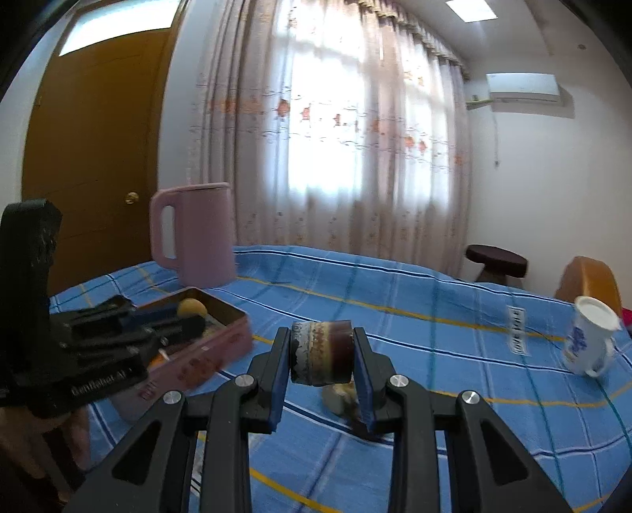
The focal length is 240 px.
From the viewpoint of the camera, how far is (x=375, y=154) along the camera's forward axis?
4.304ft

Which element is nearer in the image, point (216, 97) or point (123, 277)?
point (123, 277)

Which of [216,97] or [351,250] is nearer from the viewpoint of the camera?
[216,97]

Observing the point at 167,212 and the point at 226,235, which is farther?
the point at 167,212

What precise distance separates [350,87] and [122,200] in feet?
4.539

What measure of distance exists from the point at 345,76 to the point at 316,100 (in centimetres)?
29.3

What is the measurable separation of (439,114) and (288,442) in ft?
7.683

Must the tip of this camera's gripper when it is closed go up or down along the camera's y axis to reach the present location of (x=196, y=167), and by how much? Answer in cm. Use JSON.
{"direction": "up", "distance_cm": 48.3}

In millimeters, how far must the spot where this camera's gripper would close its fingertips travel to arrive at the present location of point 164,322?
104

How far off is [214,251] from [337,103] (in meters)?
1.191

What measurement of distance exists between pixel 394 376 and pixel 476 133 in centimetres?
281.6

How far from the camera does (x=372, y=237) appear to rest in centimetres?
147.4

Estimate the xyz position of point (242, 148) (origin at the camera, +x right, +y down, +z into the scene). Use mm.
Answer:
(-353, -573, 981)

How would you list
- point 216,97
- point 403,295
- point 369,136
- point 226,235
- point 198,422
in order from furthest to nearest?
point 369,136 → point 216,97 → point 226,235 → point 403,295 → point 198,422

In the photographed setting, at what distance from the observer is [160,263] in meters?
0.424

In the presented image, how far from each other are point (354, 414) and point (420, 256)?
6.376ft

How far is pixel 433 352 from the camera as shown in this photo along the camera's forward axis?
28.8 cm

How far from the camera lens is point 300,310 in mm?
400

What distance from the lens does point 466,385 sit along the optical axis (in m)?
0.221

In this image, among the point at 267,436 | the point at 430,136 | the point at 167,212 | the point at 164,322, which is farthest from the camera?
the point at 430,136

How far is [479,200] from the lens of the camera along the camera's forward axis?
2.015m

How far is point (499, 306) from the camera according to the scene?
0.320 metres

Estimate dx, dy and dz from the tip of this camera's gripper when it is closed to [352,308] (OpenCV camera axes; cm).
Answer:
(5.5, 2.5, 27.1)

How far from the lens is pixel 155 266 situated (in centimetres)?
49.2

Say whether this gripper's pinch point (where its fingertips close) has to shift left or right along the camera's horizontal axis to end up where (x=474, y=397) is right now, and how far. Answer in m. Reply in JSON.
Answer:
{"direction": "right", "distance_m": 0.052}

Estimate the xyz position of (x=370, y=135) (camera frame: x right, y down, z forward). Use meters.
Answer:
(0.317, -0.823, 1.283)

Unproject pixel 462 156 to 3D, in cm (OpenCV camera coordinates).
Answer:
(138.4, -110.9, 184.2)
